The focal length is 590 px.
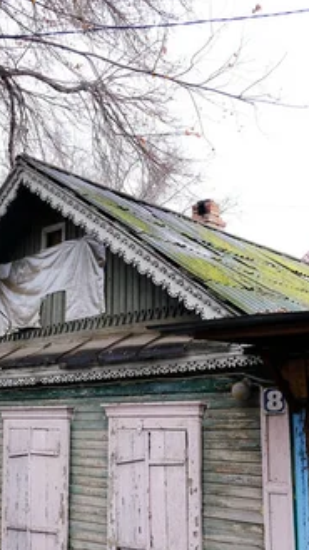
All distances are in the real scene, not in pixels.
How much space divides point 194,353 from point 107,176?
4618mm

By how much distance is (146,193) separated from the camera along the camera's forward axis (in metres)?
12.2

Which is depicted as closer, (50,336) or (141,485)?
(141,485)

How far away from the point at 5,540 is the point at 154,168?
6170 millimetres

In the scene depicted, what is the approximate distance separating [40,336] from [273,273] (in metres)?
3.61

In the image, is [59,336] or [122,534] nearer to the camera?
[122,534]

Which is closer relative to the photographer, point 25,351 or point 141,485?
point 141,485

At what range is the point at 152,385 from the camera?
7.10 meters

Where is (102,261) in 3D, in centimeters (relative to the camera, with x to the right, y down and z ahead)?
(-71, -17, 820)

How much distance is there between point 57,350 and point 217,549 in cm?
352

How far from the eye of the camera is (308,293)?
8710 millimetres

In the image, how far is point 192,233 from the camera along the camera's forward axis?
30.7 feet

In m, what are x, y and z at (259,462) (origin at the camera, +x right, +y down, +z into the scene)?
(1.11, 1.96, 6.07)

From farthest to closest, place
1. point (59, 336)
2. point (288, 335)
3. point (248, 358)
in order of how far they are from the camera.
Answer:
point (59, 336) > point (248, 358) > point (288, 335)

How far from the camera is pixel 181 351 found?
6.61 metres

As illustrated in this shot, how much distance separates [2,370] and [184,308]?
319 centimetres

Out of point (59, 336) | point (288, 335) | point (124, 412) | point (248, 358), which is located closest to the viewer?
point (288, 335)

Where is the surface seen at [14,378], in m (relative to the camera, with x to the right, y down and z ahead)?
(-2.03, 1.50, 8.39)

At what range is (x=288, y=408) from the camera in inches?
232

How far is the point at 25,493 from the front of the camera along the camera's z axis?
8.02m

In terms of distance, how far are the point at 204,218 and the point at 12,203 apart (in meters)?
4.63

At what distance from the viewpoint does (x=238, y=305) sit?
6.16m

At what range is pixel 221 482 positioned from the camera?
6306 millimetres
